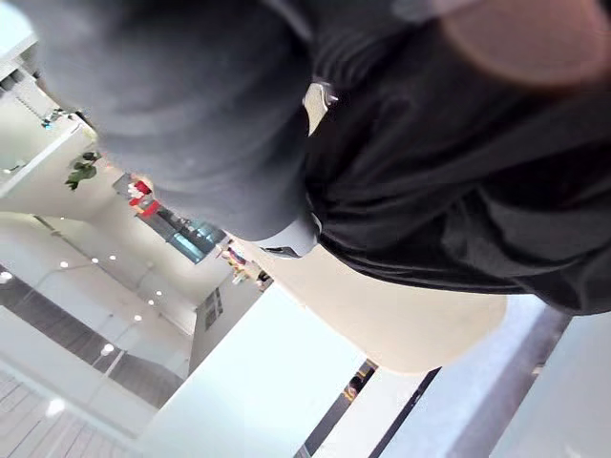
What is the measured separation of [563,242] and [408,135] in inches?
2.33

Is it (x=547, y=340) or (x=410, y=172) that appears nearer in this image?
(x=410, y=172)

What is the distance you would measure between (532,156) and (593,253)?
35mm

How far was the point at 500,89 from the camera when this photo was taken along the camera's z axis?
6.4 centimetres

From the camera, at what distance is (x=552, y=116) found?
0.068m

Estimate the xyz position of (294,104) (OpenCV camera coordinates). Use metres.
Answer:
(-0.001, -0.030, 0.064)

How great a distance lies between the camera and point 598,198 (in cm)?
7.8

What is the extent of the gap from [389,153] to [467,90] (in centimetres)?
2.2

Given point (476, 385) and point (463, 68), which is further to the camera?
point (476, 385)

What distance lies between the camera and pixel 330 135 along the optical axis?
0.270ft

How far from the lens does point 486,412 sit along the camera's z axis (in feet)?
1.368

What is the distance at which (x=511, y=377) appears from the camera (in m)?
0.424

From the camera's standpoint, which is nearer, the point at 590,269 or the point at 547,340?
the point at 590,269

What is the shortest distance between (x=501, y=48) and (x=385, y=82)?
0.075ft

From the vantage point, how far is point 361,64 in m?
0.064

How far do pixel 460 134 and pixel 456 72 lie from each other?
0.051 feet

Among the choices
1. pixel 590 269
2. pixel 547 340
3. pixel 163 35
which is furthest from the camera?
pixel 547 340

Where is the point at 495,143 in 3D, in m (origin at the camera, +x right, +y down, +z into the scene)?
(0.052, -0.025, 0.075)

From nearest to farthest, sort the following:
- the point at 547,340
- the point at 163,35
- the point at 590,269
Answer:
1. the point at 163,35
2. the point at 590,269
3. the point at 547,340

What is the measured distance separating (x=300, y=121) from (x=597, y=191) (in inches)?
3.27

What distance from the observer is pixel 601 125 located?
0.223 feet

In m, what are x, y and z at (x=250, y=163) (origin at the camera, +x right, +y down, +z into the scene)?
(-0.011, -0.018, 0.066)

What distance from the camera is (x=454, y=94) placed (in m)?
0.066
